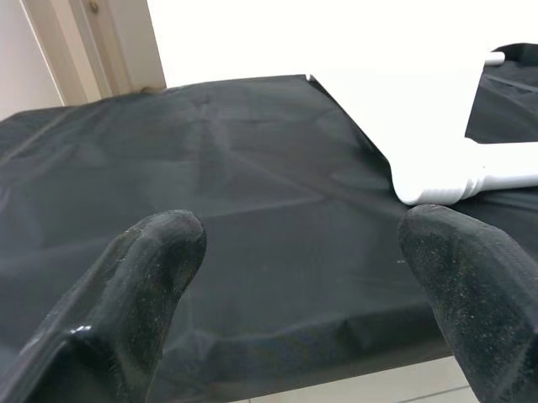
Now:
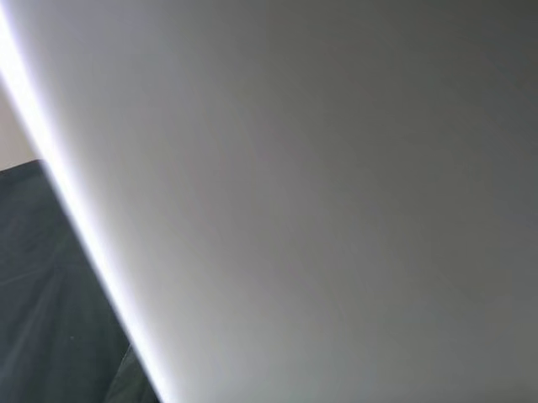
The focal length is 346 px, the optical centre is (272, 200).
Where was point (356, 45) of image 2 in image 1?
out of view
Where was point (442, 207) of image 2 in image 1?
out of view
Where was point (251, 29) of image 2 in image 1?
out of view
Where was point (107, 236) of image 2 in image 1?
out of view
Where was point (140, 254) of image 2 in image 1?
out of view
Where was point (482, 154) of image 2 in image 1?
out of view
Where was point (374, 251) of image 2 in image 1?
out of view
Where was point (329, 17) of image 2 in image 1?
out of view
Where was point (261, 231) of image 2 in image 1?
out of view
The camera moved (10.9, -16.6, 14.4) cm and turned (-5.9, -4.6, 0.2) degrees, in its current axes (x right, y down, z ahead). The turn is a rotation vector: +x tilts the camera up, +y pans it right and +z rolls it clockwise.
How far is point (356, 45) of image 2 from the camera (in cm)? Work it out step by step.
In image 1: out of view, so can't triangulate
Depth by eye ≈ 3.6 cm
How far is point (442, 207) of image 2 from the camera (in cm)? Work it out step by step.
In image 1: out of view, so can't triangulate
Depth by eye ≈ 4.2 cm
